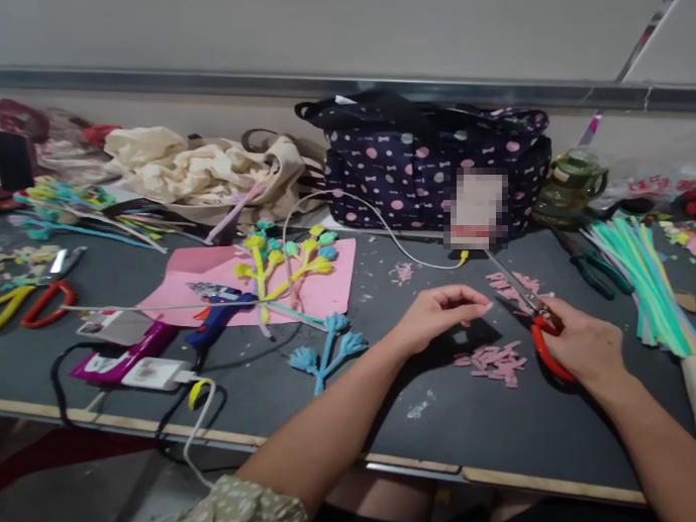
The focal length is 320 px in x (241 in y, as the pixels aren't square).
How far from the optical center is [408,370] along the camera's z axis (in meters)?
0.385

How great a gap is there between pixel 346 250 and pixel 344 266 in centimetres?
4.7

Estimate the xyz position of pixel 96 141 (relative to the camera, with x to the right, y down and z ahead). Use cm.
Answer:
(-42.2, -27.8, 70.4)

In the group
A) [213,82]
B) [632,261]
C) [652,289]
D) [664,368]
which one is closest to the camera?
[664,368]

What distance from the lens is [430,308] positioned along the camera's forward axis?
13.75 inches

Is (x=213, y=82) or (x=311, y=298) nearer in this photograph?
(x=311, y=298)

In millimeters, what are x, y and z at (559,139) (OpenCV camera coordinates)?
(537, -419, 715)

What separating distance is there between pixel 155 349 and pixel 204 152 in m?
0.436

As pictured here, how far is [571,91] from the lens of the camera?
39.5 centimetres

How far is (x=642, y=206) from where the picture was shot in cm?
46.0

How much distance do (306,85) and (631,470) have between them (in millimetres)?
977

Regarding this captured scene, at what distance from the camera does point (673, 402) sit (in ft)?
0.927

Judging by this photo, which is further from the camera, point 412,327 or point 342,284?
point 342,284

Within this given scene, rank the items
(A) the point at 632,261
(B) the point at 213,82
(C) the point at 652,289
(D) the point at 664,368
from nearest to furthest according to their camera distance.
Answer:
1. (D) the point at 664,368
2. (C) the point at 652,289
3. (A) the point at 632,261
4. (B) the point at 213,82

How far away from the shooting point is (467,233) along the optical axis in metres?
0.502

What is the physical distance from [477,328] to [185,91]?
2.921ft

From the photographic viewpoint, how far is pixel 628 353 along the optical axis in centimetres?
33.7

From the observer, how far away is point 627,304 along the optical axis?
1.242 ft

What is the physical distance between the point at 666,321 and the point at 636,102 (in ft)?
1.346

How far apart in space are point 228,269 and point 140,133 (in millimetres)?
336

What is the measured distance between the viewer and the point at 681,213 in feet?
1.632

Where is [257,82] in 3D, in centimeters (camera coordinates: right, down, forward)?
(-17.7, -50.1, 75.3)
